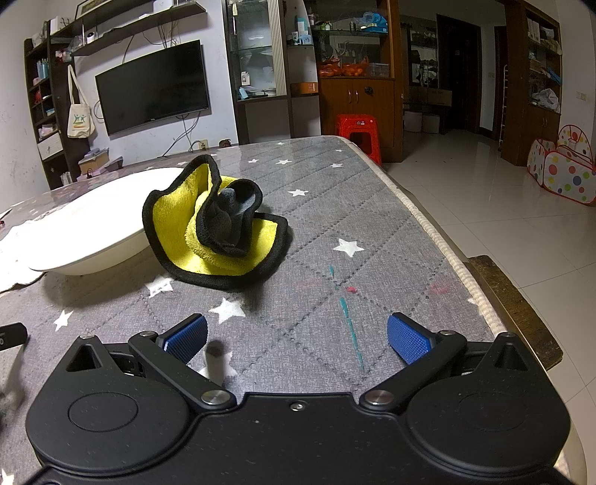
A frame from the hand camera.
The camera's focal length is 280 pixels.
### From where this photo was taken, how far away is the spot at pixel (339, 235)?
23.7 cm

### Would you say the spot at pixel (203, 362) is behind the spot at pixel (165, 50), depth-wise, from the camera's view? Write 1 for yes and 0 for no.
0

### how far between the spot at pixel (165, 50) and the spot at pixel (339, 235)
244.3 cm

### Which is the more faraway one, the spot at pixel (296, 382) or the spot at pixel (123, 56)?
the spot at pixel (123, 56)

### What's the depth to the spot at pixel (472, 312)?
15.0 cm

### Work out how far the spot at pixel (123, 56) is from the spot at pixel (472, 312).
282.7 cm

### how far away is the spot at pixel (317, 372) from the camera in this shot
13.2 cm

